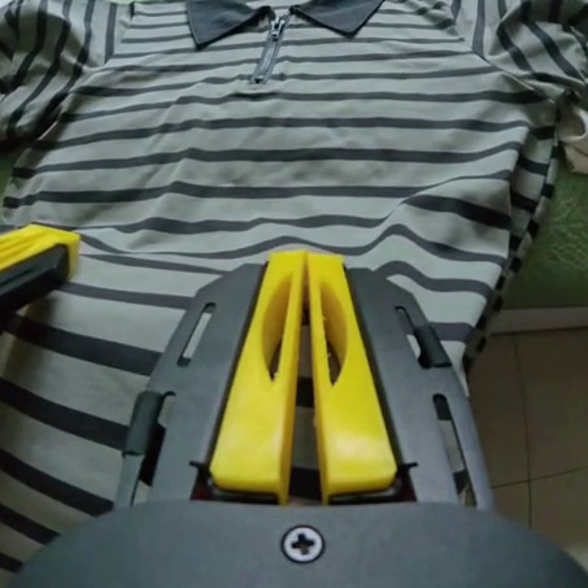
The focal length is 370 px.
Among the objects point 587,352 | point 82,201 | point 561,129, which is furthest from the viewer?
point 587,352

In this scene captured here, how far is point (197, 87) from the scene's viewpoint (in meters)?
0.315

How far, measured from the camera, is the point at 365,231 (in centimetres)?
23.5

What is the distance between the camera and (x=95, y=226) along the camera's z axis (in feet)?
0.962

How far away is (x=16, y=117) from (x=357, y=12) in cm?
39.8

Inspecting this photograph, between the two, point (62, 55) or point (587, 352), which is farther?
point (587, 352)

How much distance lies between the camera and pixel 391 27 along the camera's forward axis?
32.8 centimetres

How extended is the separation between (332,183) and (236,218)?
7.6 centimetres

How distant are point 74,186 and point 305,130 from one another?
223 millimetres

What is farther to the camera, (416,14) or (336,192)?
(416,14)

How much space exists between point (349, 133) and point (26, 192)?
1.074 ft

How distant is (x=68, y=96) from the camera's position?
320 millimetres

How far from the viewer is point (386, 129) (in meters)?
0.270

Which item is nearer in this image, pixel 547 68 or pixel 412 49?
pixel 547 68

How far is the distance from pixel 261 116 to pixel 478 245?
20.4cm

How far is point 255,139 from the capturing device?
0.929 ft

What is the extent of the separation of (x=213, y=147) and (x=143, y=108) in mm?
108

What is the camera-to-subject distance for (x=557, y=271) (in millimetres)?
265

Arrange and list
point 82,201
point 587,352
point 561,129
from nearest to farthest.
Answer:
point 561,129, point 82,201, point 587,352

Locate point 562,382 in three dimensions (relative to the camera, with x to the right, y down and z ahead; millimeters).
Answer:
(545, 189, 617)

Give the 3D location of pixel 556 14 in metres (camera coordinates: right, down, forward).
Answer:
(0.256, -0.269, 0.235)

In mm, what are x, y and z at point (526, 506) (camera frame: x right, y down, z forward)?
(432, 410, 543)

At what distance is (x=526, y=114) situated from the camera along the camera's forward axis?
0.825 feet
